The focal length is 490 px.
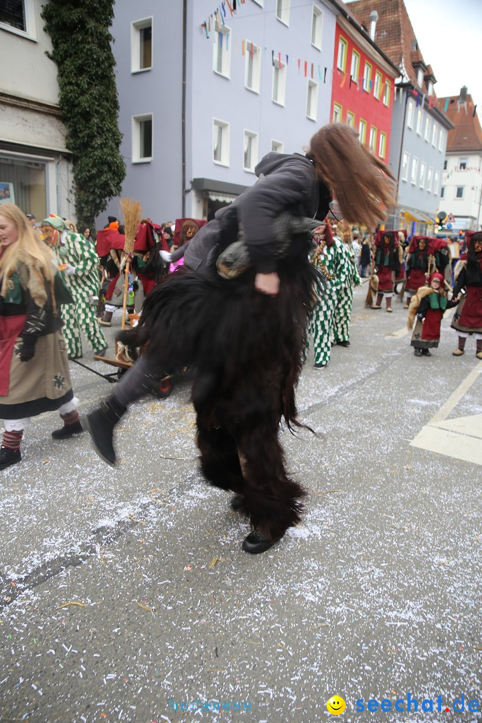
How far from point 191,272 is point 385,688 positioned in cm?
187

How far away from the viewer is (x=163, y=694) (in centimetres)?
176

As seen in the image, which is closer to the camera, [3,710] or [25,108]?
[3,710]

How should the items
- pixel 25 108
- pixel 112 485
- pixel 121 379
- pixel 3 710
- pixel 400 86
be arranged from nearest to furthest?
pixel 3 710 → pixel 121 379 → pixel 112 485 → pixel 25 108 → pixel 400 86

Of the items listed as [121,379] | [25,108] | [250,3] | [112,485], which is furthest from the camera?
[250,3]

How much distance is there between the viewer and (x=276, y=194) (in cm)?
189

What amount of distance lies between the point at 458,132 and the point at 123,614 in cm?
6156

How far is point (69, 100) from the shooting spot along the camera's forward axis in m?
13.6

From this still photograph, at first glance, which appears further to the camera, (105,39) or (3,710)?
(105,39)

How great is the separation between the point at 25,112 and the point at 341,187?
13451mm

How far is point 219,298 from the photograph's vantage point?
2.11 metres

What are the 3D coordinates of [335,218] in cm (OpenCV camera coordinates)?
(47, -71, 243)

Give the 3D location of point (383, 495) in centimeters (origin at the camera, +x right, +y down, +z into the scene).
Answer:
(94, 88, 324)

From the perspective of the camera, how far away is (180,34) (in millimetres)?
16234

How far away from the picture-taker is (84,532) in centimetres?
270

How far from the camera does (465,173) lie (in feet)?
179

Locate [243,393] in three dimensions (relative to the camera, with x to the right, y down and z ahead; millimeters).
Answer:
(11, 148, 2232)

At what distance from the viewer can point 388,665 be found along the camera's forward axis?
1.92 m

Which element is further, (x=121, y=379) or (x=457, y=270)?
(x=457, y=270)

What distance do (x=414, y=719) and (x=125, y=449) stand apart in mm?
2613

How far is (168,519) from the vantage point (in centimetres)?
286

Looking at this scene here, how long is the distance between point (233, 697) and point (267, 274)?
156 cm

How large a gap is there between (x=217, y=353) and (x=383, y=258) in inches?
413
